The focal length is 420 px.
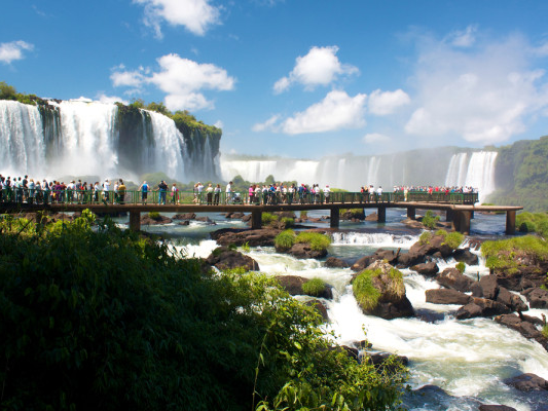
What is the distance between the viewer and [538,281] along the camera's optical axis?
15213mm

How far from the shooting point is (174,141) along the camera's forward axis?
55.8 meters

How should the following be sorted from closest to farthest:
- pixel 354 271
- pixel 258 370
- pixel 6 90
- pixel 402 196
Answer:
pixel 258 370 → pixel 354 271 → pixel 402 196 → pixel 6 90

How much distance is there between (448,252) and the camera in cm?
1897

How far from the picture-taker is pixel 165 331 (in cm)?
411

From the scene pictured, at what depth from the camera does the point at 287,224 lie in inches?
1039

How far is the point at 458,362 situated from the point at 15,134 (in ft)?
130

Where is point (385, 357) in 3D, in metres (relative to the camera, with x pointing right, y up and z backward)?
(2.42, -3.31, -9.15)

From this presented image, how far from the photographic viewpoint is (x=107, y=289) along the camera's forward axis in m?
4.07

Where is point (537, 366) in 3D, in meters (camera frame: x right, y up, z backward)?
(6.07, -3.71, -9.77)

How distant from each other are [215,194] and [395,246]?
34.1ft

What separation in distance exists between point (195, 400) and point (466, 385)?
7.01m

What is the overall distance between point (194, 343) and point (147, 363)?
2.78 feet

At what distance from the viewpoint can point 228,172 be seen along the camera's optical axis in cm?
7845

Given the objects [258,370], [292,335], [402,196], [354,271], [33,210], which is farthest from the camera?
[402,196]

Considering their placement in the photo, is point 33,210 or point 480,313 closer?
point 480,313

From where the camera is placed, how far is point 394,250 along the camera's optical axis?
21180 millimetres

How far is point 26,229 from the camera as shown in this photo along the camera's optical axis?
19.6 ft

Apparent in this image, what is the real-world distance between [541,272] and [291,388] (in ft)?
49.1

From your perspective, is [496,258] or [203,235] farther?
[203,235]

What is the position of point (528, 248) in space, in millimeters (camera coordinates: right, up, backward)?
(9784, -1639, -16252)

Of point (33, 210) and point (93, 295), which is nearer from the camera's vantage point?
point (93, 295)

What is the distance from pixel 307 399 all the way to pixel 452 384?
6.03 meters
